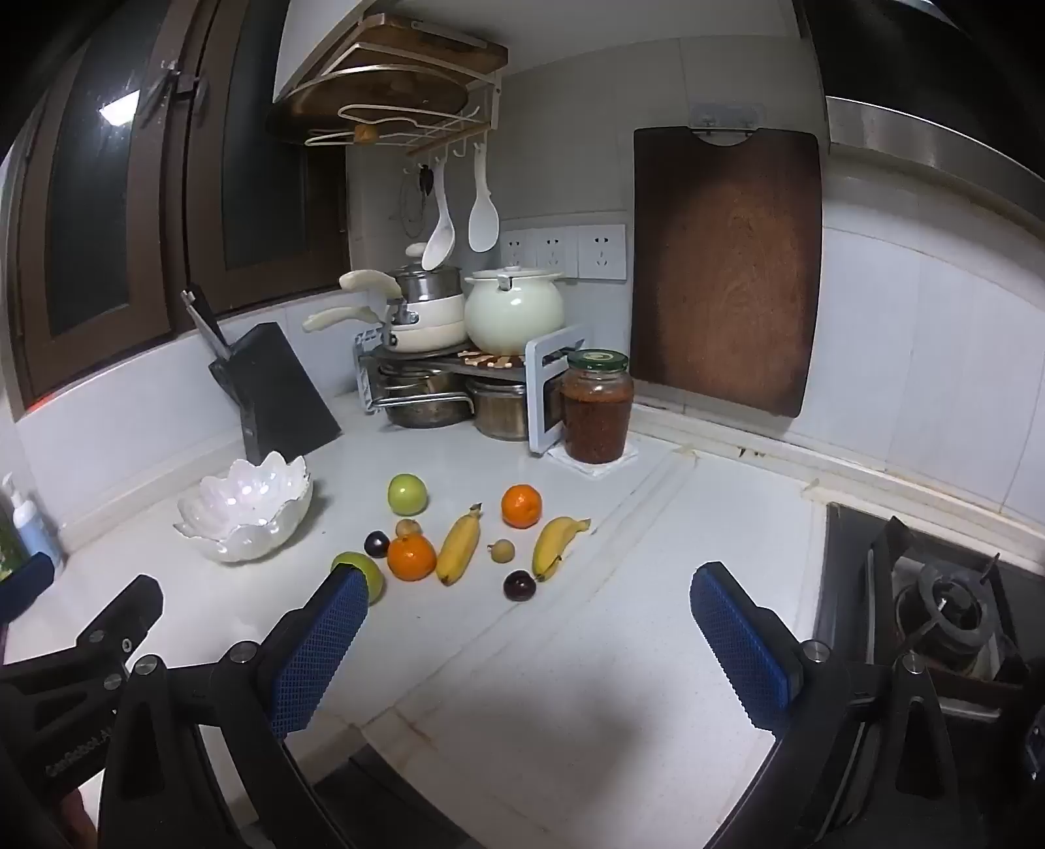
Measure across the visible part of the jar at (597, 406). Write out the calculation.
Real size ≈ 9.0 cm
Opposite edges: (563, 406), (631, 406)
Apparent size = 631 - 563 = 68 px
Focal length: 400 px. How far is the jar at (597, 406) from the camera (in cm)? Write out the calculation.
Depth = focal length · real size / apparent size = 400 · 9.0 / 68 = 52.9 cm
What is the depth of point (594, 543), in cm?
41.2
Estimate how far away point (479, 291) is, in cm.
56.5
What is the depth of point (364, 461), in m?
0.59
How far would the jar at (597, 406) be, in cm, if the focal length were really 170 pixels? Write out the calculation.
Depth = focal length · real size / apparent size = 170 · 9.0 / 68 = 22.5 cm
